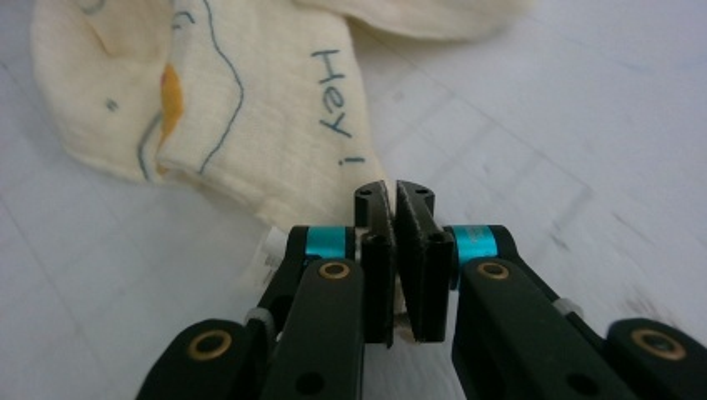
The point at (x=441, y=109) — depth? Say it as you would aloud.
fourteen centimetres

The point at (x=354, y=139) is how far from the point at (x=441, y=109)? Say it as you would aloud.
five centimetres

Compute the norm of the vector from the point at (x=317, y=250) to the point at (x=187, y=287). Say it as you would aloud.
five centimetres

